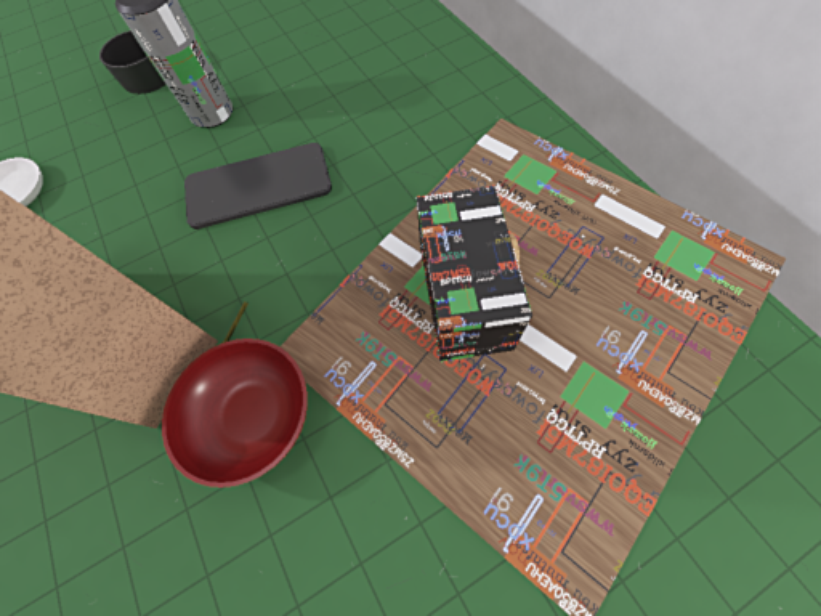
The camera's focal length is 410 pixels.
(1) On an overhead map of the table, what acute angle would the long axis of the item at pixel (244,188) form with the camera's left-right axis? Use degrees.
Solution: Around 16 deg.
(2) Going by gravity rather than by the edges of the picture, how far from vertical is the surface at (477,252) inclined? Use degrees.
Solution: Around 90 deg.
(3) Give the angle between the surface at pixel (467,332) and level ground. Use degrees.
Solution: Around 89 deg.
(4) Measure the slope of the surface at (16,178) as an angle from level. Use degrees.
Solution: Around 1 deg.
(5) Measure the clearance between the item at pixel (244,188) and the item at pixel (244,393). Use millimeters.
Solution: Around 156 mm.
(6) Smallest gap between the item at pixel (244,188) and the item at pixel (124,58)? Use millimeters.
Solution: Around 172 mm.
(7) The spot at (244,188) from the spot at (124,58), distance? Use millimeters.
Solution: Around 298 mm.
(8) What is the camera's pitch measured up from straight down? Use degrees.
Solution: Around 25 deg.
